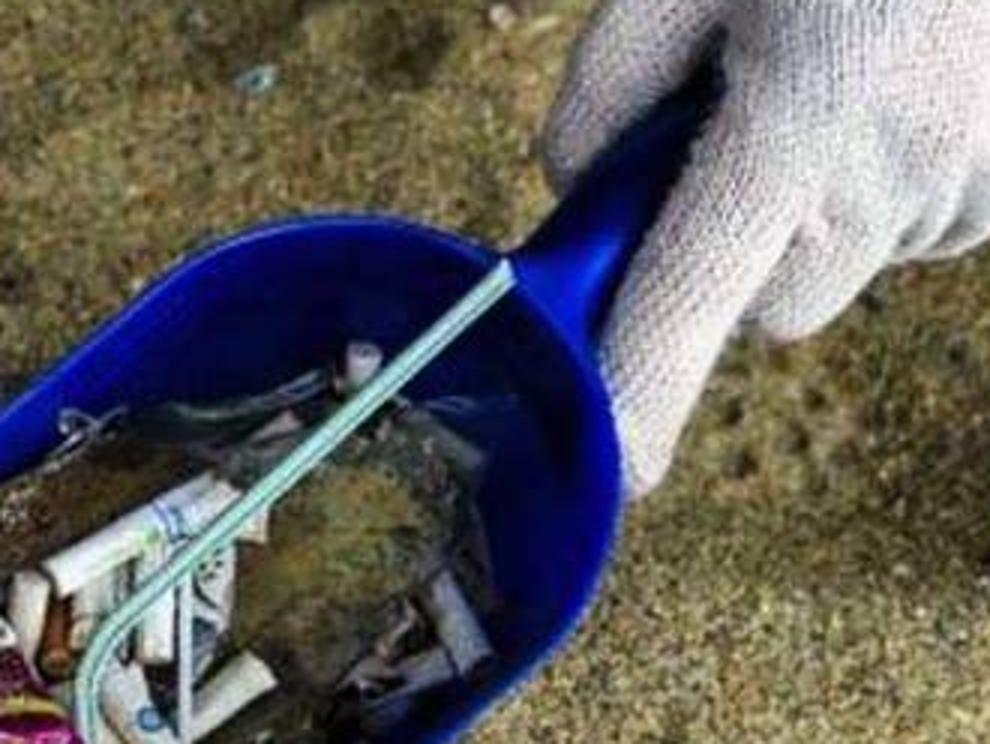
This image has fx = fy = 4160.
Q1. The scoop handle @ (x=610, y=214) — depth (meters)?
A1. Approx. 0.766 m

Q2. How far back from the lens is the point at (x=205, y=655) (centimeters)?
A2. Approx. 74.3 cm

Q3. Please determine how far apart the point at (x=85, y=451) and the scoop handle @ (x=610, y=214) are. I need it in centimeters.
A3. Approx. 10.6 cm

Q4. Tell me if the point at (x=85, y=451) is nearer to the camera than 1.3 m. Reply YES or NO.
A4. YES

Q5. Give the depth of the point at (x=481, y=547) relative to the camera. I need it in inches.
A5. Approx. 30.2 in

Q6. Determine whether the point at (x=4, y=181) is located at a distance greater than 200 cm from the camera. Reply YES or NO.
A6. NO

